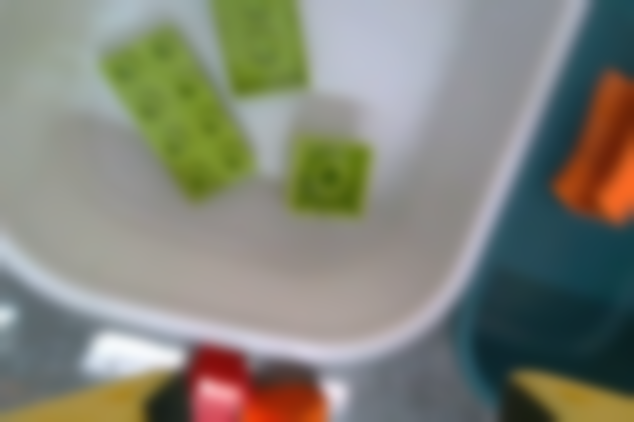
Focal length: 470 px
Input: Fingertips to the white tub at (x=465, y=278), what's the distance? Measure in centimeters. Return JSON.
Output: {"value_cm": 8.7}
